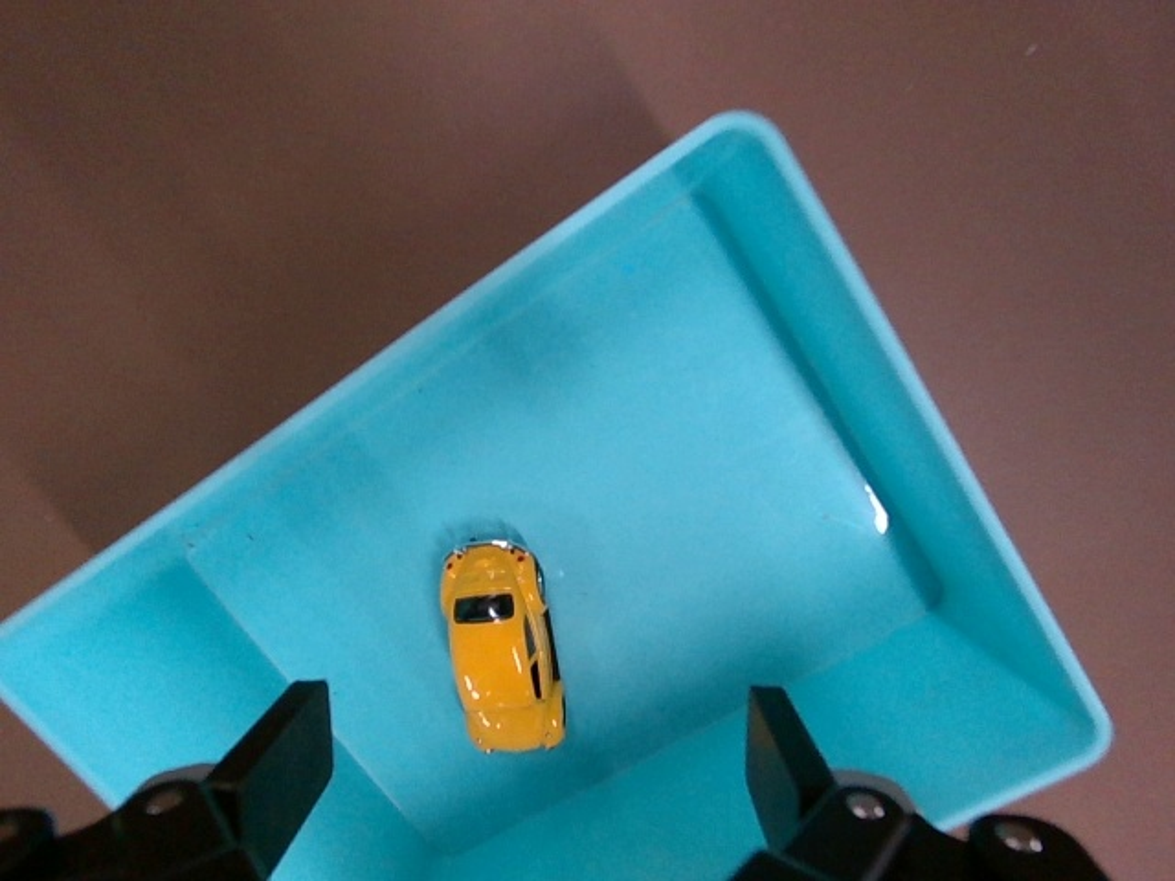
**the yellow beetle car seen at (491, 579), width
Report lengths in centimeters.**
4.5cm

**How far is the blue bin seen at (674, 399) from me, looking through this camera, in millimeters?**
310mm

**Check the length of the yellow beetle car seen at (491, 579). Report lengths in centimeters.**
9.9cm

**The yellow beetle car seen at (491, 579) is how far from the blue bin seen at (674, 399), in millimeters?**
113mm

